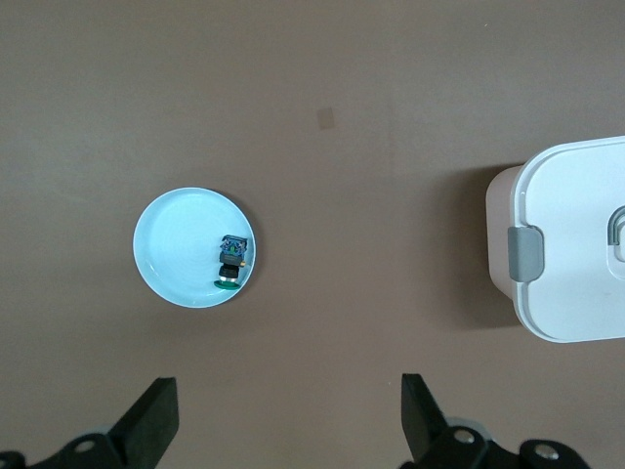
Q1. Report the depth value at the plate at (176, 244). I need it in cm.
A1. 58.3 cm.

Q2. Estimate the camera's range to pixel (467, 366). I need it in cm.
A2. It's about 61.5 cm away.

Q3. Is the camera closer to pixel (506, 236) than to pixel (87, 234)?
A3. Yep

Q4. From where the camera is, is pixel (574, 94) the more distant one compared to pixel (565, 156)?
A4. Yep

